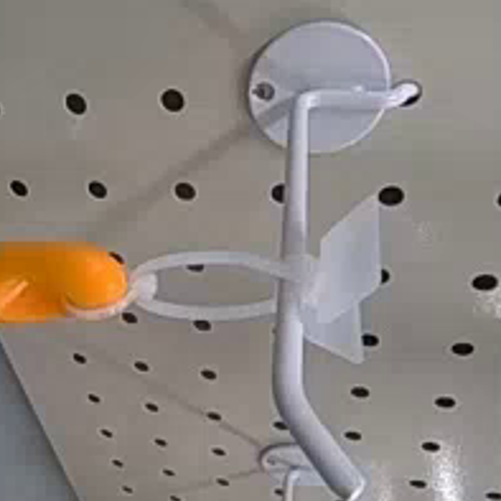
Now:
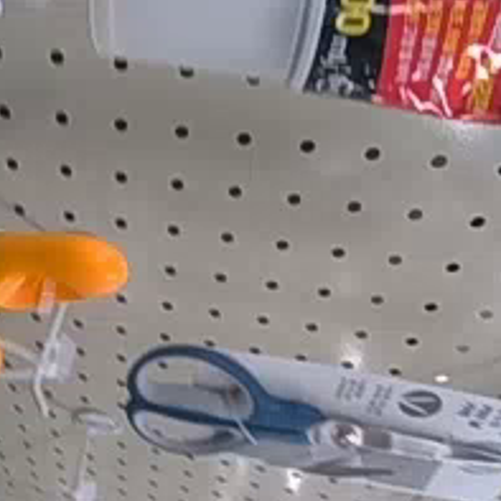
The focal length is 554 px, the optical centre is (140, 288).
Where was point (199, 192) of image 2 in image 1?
[479, 410]
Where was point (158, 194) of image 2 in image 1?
[414, 411]
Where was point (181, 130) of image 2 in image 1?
[463, 347]
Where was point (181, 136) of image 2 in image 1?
[462, 352]
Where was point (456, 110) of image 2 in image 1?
out of view
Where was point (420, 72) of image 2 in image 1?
out of view
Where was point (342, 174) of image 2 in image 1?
out of view
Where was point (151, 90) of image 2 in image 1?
[422, 304]
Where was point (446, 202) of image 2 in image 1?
out of view
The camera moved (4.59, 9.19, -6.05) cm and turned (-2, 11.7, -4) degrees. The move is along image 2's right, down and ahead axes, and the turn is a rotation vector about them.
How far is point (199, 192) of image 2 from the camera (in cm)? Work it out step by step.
In image 1: (479, 410)
Lens distortion: small
Without the rotation = (479, 410) rotated by (2, -11.7, 4) degrees = (330, 397)
Parallax in y = 397 − 192 = 205 px
Pixels from centre = 397 − 288 = 109 px
Depth = (focal length × move down − pixels from centre × move ahead) ÷ parallax = (554 × 9.19 − 109 × (-6.05)) ÷ 205 = (5091.26 − (-659.45)) ÷ 205 = 5750.71 ÷ 205 = 28.1 cm
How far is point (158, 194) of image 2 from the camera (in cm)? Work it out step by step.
In image 1: (414, 411)
Lens distortion: small
Without the rotation = (414, 411) rotated by (2, -11.7, 4) degrees = (276, 396)
Parallax in y = 396 − 194 = 202 px
Pixels from centre = 396 − 288 = 108 px
Depth = (focal length × move down − pixels from centre × move ahead) ÷ parallax = (554 × 9.19 − 108 × (-6.05)) ÷ 202 = (5091.26 − (-653.4)) ÷ 202 = 5744.66 ÷ 202 = 28.4 cm
